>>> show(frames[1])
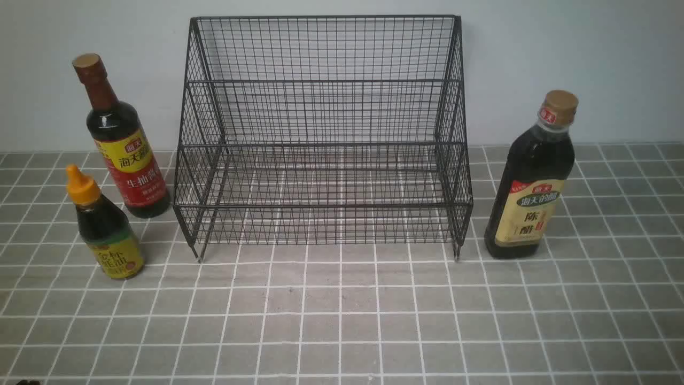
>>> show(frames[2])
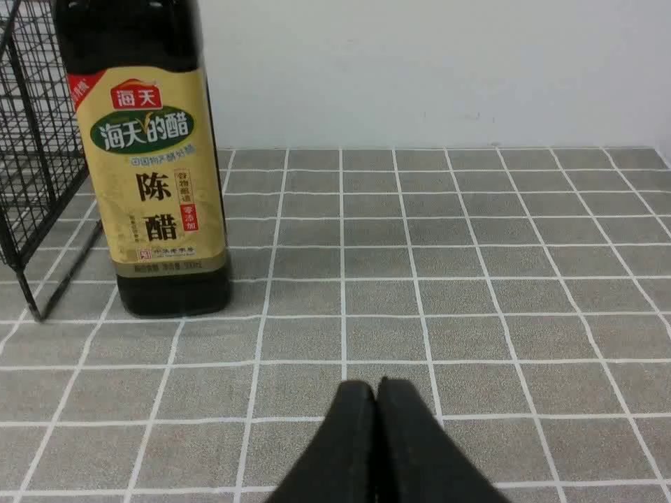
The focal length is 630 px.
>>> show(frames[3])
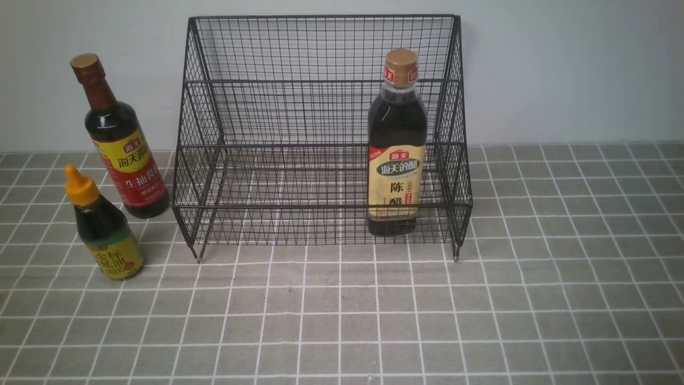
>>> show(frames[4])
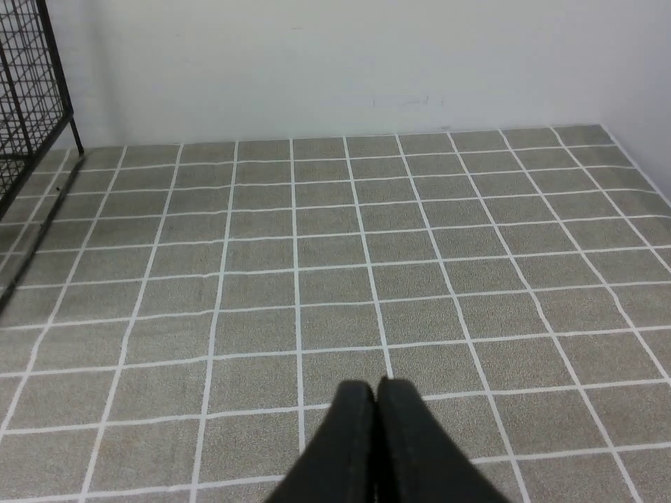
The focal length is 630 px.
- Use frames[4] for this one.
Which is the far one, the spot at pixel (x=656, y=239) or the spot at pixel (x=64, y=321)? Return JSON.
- {"answer": "spot at pixel (x=656, y=239)"}
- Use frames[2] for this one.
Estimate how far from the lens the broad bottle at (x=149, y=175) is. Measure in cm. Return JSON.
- {"answer_cm": 32.8}
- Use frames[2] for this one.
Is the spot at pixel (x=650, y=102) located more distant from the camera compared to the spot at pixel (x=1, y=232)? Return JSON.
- {"answer": true}
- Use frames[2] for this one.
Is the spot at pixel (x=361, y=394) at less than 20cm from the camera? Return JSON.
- {"answer": true}
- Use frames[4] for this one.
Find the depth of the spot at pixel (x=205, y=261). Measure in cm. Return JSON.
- {"answer_cm": 43.1}
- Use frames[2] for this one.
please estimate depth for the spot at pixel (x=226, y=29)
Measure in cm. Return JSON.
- {"answer_cm": 52.0}
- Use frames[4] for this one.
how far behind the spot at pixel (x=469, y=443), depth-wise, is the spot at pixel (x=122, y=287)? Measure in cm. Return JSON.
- {"answer_cm": 9.5}
